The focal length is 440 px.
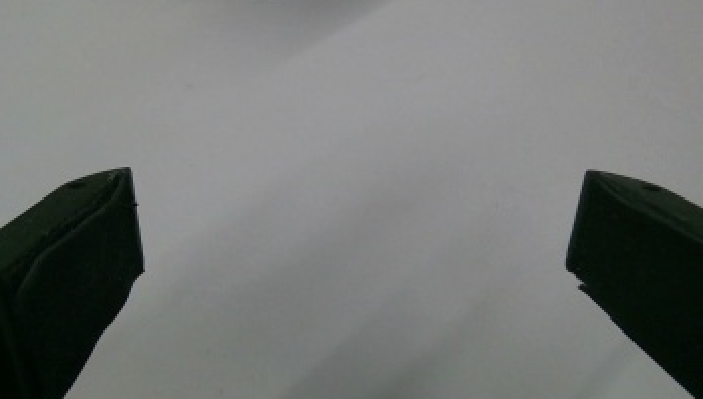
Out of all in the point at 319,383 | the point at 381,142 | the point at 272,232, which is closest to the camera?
the point at 319,383

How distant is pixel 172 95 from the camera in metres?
0.20

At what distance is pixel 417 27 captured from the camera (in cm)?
22.7

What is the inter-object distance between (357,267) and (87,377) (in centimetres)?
9.6

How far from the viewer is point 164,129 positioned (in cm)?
19.2

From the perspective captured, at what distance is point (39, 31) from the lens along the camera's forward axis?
0.760ft

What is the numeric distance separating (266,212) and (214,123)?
5.4 cm

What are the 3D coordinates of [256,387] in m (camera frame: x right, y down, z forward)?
(-0.030, 0.059, 0.137)

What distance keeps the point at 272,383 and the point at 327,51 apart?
156 millimetres

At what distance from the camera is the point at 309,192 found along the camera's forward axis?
17.4 cm

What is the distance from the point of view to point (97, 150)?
7.32 inches

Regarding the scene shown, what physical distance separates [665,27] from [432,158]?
149 millimetres

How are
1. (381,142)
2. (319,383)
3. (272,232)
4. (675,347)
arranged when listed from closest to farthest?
(675,347) → (319,383) → (272,232) → (381,142)

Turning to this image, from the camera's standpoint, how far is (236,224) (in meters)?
0.17

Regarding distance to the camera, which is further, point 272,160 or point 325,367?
point 272,160

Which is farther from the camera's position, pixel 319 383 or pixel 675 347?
pixel 319 383

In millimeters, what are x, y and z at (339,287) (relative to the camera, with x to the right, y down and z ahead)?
(-4, 30, 154)

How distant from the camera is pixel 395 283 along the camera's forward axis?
155 millimetres

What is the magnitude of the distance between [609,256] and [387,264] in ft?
0.27

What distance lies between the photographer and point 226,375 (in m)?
0.14

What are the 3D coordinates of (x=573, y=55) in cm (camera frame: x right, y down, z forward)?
(10.7, -7.0, 21.5)

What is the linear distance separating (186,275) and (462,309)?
9.7 centimetres
